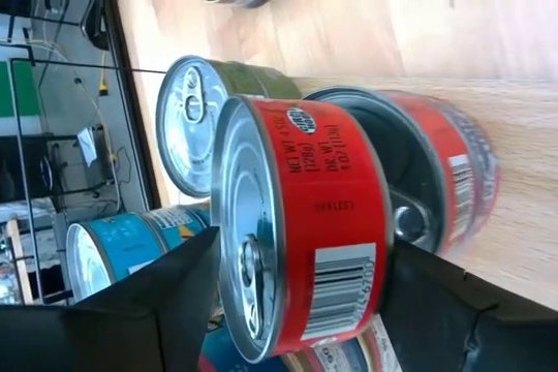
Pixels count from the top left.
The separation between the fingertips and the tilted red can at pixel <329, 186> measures 34 mm.
